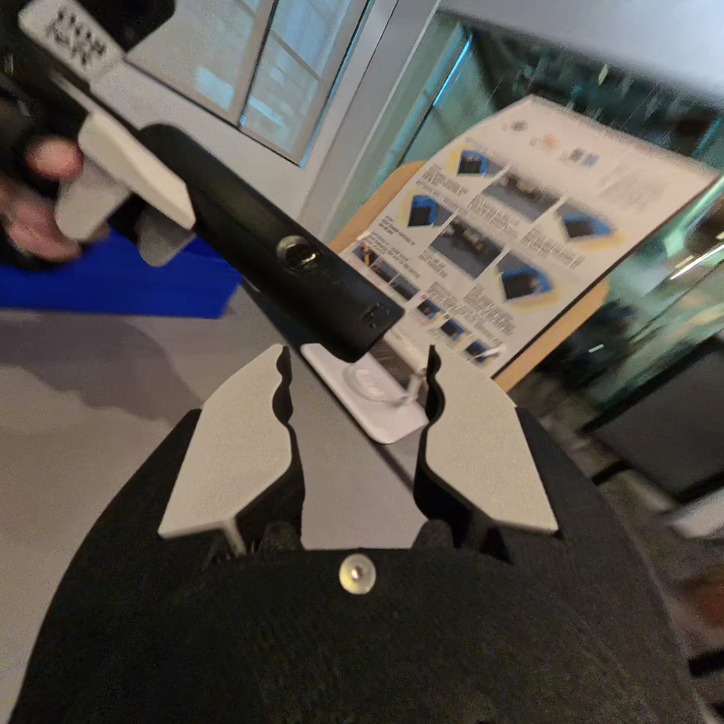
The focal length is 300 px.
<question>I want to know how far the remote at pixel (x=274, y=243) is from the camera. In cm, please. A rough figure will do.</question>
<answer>15 centimetres</answer>
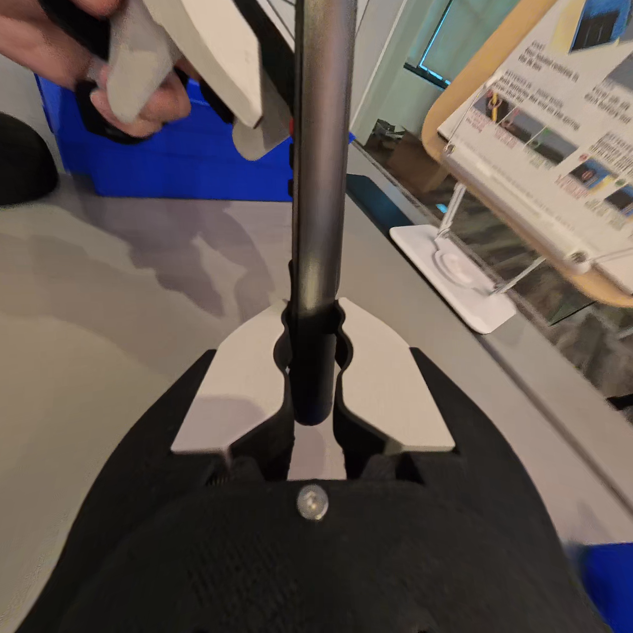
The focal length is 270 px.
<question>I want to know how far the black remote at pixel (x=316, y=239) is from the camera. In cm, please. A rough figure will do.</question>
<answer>11 centimetres</answer>
